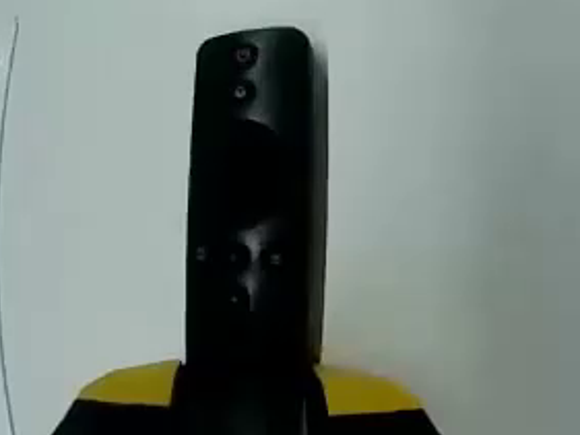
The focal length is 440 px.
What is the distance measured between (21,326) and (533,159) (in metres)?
0.22

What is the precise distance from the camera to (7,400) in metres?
0.18

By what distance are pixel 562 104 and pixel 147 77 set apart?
0.15 meters

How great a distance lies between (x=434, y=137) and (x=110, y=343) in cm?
14.0

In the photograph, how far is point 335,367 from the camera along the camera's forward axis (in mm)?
137

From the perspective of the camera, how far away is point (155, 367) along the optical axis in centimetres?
10.2

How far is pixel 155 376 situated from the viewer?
98 millimetres

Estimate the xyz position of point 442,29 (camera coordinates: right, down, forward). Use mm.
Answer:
(51, -59, 127)

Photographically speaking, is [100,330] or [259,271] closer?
[259,271]

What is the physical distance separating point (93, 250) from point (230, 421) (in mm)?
88

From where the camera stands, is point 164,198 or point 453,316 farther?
point 164,198

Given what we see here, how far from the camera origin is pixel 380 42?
13.2 centimetres

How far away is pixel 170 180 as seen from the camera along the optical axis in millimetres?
150

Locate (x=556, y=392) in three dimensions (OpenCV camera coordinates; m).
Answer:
(0.089, 0.062, 0.118)

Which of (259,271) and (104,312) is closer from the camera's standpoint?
(259,271)

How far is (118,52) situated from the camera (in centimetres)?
15.6

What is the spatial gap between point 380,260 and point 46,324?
142 mm

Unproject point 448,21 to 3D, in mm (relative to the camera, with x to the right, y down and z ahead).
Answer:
(54, -62, 126)

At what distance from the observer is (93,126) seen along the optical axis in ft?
0.52

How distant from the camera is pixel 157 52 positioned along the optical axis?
15.2cm

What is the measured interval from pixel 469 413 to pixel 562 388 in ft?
0.11
